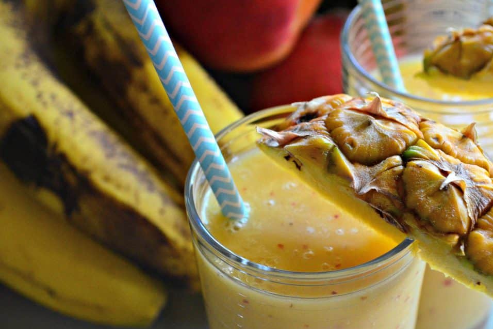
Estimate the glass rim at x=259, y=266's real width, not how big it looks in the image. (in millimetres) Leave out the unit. 63
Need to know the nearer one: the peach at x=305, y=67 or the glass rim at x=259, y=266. glass rim
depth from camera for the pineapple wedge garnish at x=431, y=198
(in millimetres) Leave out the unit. 279
